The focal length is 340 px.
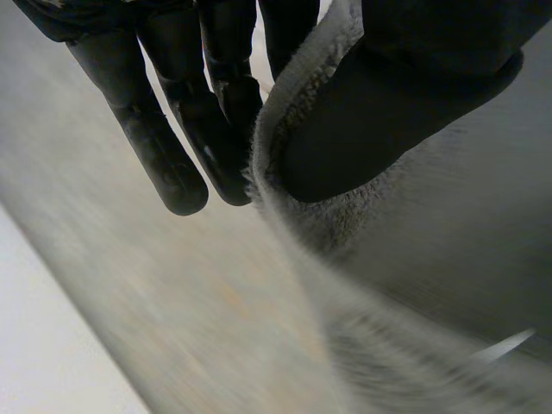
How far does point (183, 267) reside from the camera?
601 millimetres

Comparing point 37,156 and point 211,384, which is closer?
point 211,384

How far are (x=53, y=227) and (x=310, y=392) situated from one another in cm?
56.7

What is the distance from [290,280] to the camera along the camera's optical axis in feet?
1.835

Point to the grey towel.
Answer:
(362, 224)

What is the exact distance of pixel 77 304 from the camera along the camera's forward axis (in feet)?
2.034

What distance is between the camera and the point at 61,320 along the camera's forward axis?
1.986 feet

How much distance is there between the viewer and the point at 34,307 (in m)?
0.609

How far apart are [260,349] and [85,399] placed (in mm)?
306

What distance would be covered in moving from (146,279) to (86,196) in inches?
8.30

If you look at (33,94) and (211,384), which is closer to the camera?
(211,384)

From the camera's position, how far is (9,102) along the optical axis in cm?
73.7

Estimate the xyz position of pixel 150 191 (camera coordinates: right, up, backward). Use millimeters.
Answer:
(-237, 35, -633)

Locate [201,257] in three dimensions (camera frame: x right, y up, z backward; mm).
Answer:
(-133, -84, -595)

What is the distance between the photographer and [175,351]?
1.868 feet

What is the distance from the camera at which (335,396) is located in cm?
50.4
